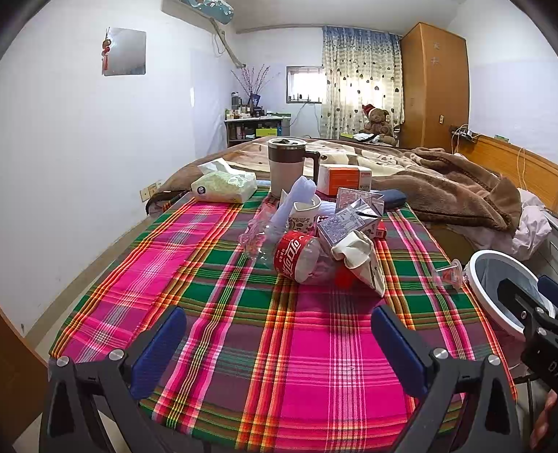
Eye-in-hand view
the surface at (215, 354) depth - 0.18 m.
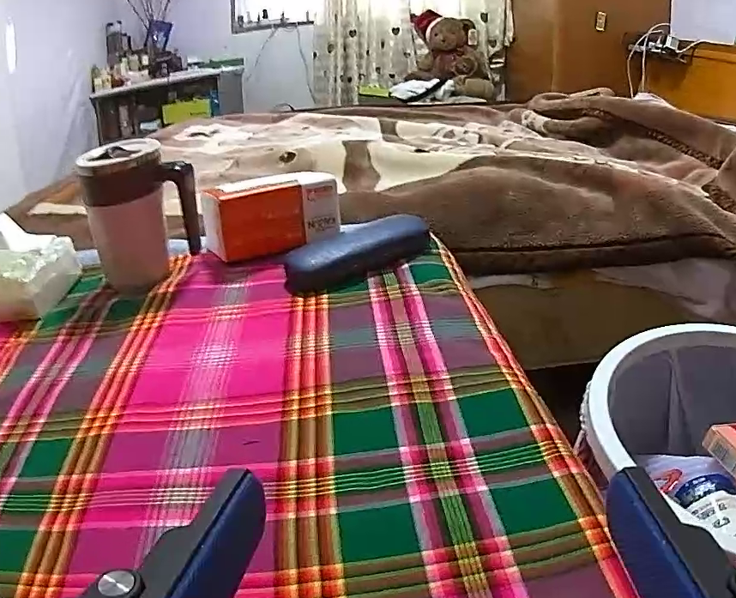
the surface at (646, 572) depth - 0.08 m.
